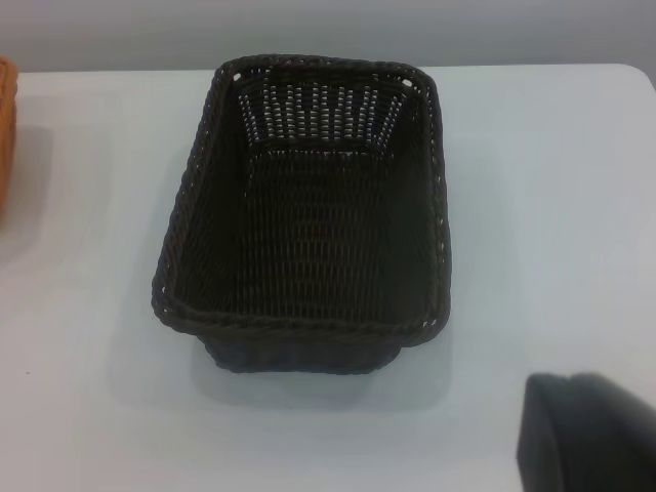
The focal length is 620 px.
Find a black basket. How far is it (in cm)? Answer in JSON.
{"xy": [309, 210], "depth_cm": 57.4}
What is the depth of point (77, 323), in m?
0.512
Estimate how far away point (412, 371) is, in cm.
47.8
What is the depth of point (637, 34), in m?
0.782
